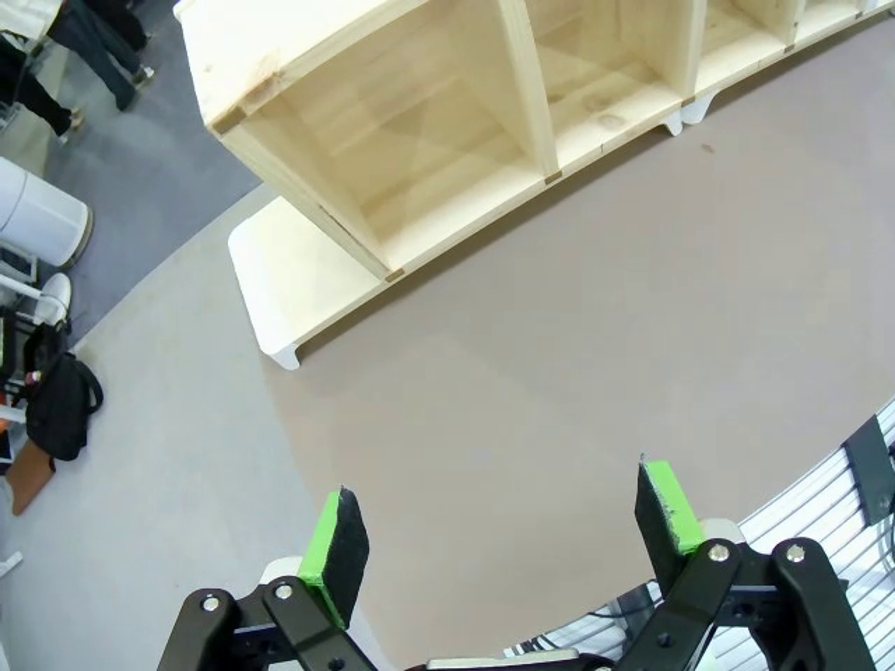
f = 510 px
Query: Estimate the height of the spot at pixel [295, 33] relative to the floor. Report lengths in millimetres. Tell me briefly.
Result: It's 348 mm up.
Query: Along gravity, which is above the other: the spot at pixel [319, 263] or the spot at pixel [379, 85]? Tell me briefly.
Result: It's the spot at pixel [379, 85].
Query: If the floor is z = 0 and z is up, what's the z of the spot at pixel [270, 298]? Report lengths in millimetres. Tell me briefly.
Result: It's 59 mm up.
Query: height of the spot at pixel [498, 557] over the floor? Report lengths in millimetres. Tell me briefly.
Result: Its height is 0 mm.
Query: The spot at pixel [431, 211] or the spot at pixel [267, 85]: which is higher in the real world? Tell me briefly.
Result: It's the spot at pixel [267, 85].
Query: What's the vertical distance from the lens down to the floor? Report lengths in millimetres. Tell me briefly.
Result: It's 515 mm up.
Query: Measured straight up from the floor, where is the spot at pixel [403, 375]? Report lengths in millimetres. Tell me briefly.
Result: Its height is 0 mm.
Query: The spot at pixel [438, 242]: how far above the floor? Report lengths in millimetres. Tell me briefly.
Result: Its height is 72 mm.
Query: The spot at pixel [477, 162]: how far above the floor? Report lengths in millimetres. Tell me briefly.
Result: It's 72 mm up.
